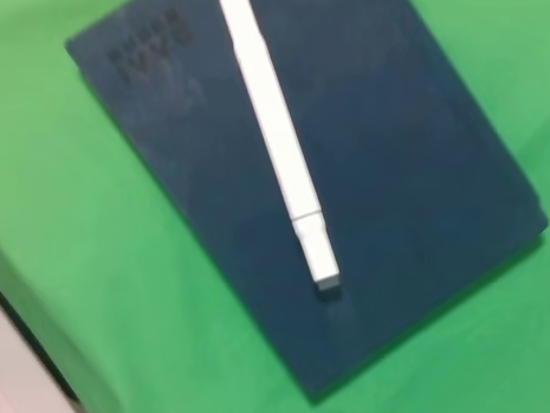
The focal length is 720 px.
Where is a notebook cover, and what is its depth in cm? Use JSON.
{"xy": [429, 204], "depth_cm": 37.6}
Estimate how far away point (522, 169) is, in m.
0.393
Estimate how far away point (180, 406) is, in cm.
37.6
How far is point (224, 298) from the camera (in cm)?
37.7
